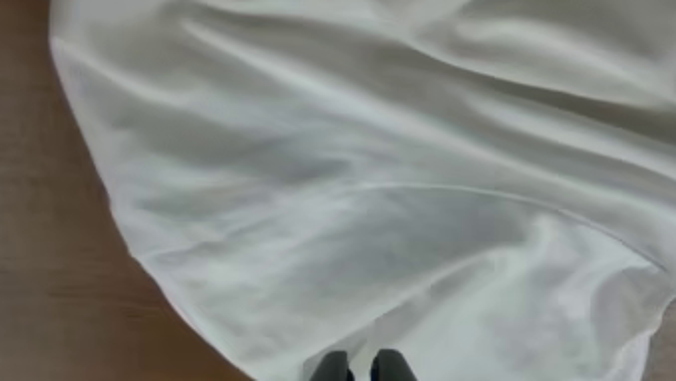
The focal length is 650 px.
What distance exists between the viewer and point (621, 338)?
0.247 metres

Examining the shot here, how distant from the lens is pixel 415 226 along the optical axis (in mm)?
225

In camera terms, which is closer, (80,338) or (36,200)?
(36,200)

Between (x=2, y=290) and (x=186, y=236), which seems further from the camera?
(x=2, y=290)

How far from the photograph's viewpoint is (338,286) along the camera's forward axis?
23.2 cm

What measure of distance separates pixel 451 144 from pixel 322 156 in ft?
0.139

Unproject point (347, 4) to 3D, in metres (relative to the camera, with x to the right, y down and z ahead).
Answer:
(0.003, -0.055, 0.190)

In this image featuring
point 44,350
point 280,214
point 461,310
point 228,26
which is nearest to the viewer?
point 228,26

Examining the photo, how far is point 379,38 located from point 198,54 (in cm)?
5.5

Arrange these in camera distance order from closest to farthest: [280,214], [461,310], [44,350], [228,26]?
1. [228,26]
2. [280,214]
3. [461,310]
4. [44,350]

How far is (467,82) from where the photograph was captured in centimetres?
20.2

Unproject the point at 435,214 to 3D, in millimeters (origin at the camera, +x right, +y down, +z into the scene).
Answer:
(34, 8, 224)

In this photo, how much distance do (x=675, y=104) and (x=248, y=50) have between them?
0.139m

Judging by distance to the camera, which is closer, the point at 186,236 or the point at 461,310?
the point at 186,236

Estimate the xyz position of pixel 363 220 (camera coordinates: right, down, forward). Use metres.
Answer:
(0.009, 0.010, 0.223)

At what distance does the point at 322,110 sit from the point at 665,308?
15.3cm

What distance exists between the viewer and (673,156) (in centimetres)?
21.2

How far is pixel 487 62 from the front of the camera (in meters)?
0.198

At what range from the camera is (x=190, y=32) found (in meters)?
0.192

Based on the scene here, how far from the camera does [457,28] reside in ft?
0.636

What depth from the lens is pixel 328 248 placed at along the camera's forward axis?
0.227m

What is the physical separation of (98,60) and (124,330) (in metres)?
0.112

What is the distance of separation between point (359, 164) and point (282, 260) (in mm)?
45
